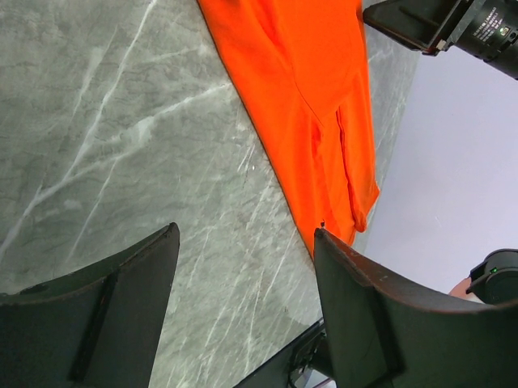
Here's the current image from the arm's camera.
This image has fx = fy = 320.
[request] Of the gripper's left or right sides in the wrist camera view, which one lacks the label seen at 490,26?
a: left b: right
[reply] a
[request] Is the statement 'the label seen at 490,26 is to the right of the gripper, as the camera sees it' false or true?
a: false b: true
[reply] b
